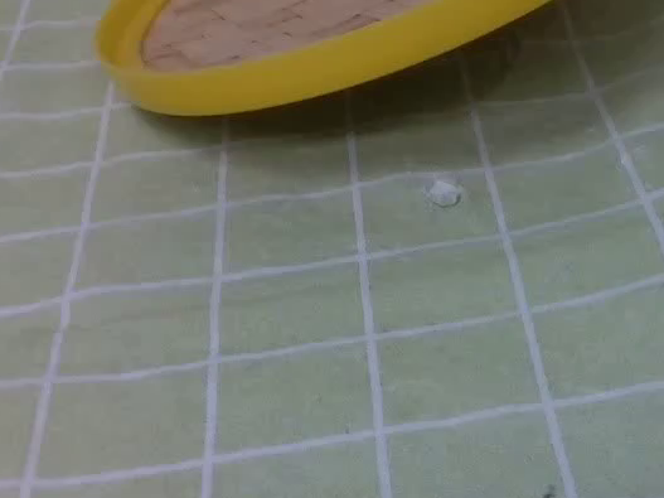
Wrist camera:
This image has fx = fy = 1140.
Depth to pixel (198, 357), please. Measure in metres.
Looks like 0.330 metres.
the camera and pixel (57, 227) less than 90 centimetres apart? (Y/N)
Y.
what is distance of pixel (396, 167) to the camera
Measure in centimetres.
It's about 39.1 centimetres away.
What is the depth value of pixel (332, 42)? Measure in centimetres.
Estimated at 35.8 centimetres.
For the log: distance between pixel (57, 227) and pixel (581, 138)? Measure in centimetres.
Best guess: 17.9 centimetres.
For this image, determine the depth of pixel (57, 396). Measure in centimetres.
About 32.6 centimetres.
